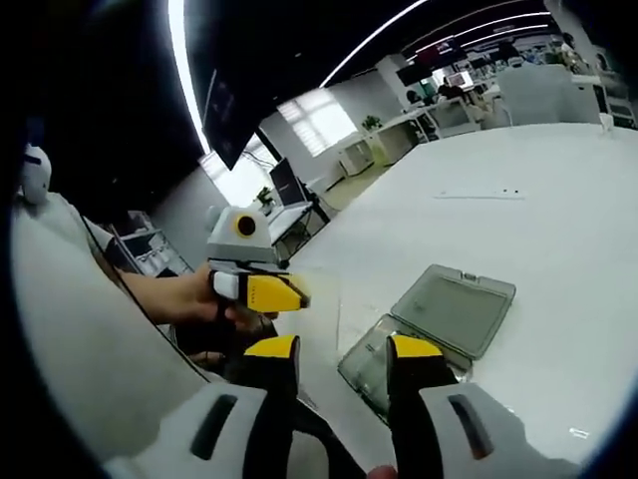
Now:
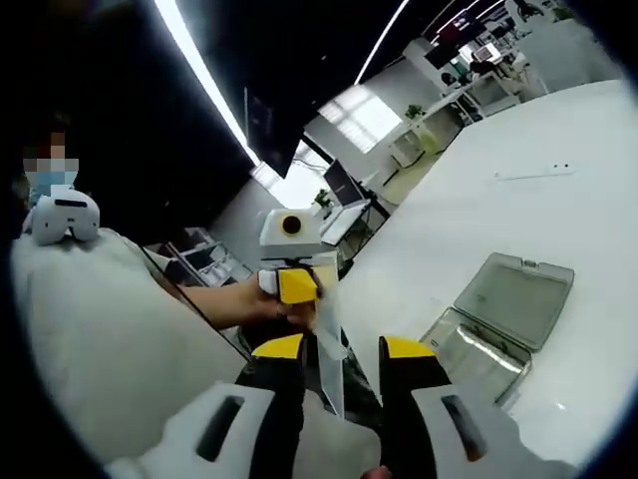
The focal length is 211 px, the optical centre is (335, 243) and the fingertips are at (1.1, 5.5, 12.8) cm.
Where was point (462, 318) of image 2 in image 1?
[398, 325]
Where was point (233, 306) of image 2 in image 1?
[168, 302]
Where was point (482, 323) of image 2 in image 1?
[420, 331]
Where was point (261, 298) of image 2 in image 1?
[201, 299]
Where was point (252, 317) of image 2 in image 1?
[185, 317]
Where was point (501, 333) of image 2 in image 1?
[441, 341]
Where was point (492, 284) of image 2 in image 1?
[431, 295]
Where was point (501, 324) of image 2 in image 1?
[439, 333]
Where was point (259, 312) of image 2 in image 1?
[194, 313]
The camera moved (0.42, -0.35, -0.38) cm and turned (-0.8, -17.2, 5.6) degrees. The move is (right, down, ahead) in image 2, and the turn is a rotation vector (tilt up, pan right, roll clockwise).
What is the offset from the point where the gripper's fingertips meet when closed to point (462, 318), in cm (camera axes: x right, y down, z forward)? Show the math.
In image 1: (398, 325)
Lens distortion: too large to triangulate
Depth ≈ 26.3 cm
Right of the camera ≈ 19.1 cm
Down from the camera ≈ 11.4 cm
From the fingertips = (right, down, depth) - fingertips = (19.1, 11.4, 26.3) - (1.1, 5.5, 12.8) = (18.0, 5.9, 13.5) cm
Would the fingertips close on that exact spot? no
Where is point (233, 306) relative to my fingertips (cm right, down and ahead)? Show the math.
In image 1: (168, 302)
Lens distortion: too large to triangulate
Depth ≈ 31.4 cm
Right of the camera ≈ -17.2 cm
Down from the camera ≈ 10.7 cm
From the fingertips = (right, down, depth) - fingertips = (-17.2, 10.7, 31.4) - (1.1, 5.5, 12.8) = (-18.3, 5.2, 18.6) cm
Would the fingertips close on that exact spot? no
